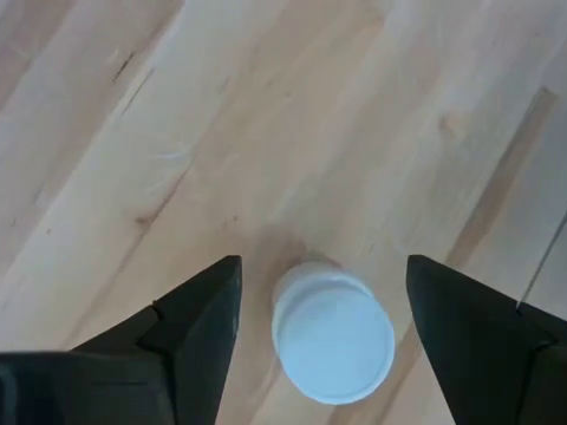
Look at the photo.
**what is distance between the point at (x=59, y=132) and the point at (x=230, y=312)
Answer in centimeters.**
approximately 14.6 centimeters

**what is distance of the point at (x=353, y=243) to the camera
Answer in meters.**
approximately 0.187 meters

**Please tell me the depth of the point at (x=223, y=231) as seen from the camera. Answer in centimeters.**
approximately 18.5 centimeters

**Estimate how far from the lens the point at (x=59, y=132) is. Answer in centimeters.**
approximately 18.5 centimeters

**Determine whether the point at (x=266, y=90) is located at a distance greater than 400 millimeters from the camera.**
no

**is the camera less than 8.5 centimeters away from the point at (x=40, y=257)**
no

